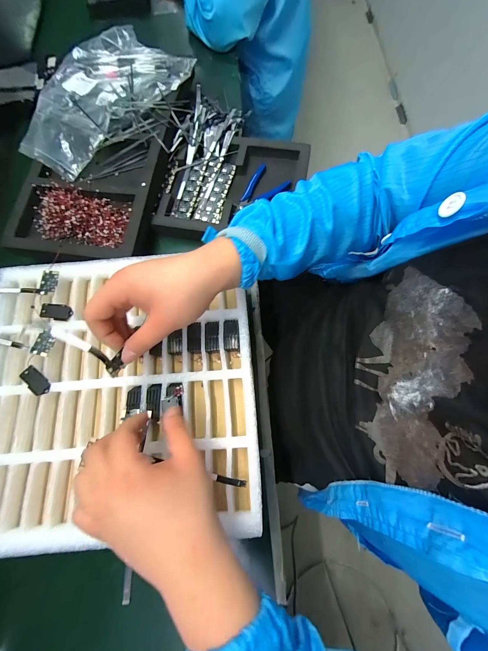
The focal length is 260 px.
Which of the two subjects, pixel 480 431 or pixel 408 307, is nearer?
pixel 480 431

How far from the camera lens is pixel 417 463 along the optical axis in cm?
20.6

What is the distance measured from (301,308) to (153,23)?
87.2 cm

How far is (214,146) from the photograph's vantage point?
50.1 centimetres

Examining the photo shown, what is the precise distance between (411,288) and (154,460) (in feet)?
1.061

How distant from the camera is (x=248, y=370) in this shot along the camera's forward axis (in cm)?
31.9

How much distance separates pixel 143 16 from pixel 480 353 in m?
1.101

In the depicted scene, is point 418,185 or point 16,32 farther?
point 16,32

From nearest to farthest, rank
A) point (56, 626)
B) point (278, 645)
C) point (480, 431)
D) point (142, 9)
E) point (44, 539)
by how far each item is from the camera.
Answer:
point (480, 431), point (278, 645), point (44, 539), point (56, 626), point (142, 9)

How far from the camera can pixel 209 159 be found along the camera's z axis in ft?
1.628

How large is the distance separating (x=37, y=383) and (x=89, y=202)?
0.303 meters

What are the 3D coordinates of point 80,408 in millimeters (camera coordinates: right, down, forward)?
(-198, 101, 323)

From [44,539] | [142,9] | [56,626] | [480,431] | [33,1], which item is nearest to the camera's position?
[480,431]

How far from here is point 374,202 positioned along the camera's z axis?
29.9cm

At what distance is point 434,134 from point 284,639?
0.465m

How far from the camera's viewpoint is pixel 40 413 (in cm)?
32.4

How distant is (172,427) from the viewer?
0.252 m

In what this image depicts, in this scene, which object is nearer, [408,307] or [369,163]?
[408,307]

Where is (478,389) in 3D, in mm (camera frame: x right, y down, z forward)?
(163, 44, 176)

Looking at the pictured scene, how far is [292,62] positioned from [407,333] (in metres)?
0.921

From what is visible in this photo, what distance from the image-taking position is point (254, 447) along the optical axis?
0.293m

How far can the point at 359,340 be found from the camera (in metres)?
0.303

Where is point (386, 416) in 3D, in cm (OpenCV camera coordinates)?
(13.8, 8.8, 24.7)
